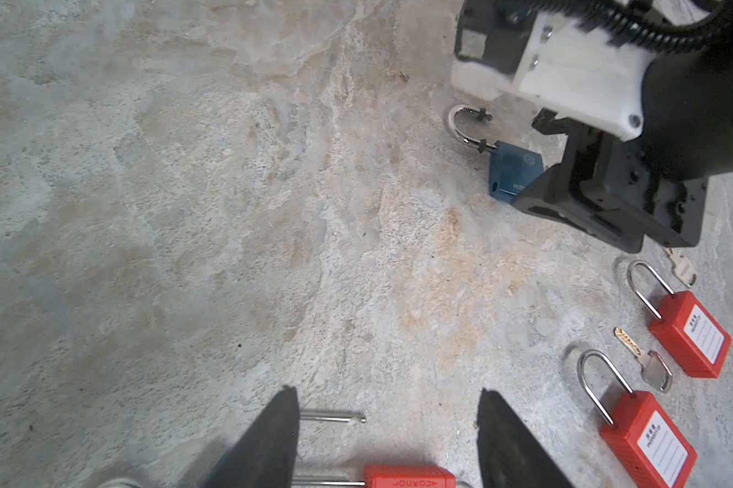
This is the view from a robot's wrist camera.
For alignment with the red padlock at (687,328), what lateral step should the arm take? right 8.8 inches
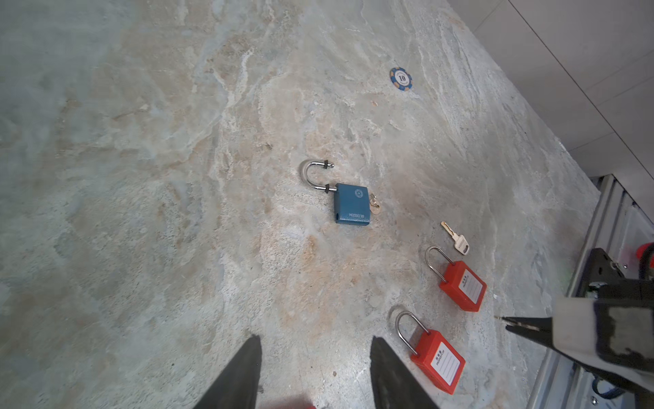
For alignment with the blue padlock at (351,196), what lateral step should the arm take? right 1.7 inches
